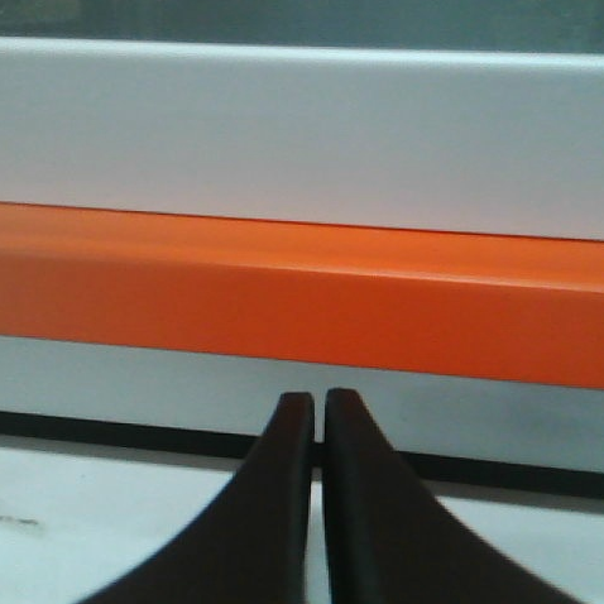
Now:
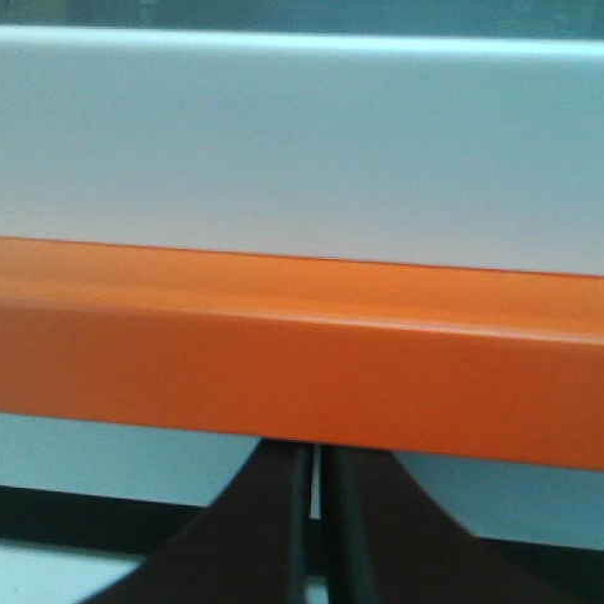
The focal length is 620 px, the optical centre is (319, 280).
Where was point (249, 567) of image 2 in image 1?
on the gripper
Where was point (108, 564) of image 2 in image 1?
[157, 459]
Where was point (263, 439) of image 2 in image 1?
on the gripper
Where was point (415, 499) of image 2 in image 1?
on the gripper
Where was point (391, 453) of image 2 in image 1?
on the gripper
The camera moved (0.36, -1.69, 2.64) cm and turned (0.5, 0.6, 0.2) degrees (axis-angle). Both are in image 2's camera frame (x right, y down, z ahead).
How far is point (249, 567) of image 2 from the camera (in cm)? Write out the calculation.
Match in image 1: it moves with the camera, so can't triangulate
Depth by eye ≈ 6.3 cm
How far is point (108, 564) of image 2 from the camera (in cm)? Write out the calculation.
Match in image 1: (157, 459)
Lens distortion: small
Without the rotation = (157, 459) rotated by (-0.5, -0.6, -0.2) degrees = (150, 466)
Disparity in y = 466 − 564 = -98 px
Pixels from centre = 466 − 280 = 186 px
Depth = (focal length × move down − pixels from centre × move ahead) ÷ disparity = (620 × (-1.69) − 186 × 2.64) ÷ (-98) = (-1047.8 − 491.04) ÷ (-98) = -1538.84 ÷ (-98) = 15.7 cm
